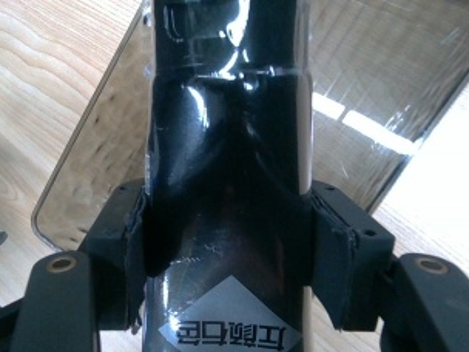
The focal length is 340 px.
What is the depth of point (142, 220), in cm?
8.2
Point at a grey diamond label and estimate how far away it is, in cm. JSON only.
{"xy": [229, 332], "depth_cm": 7.7}
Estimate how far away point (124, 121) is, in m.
0.232
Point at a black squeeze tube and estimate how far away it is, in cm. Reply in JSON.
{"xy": [226, 220], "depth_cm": 7.6}
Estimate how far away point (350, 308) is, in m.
0.072
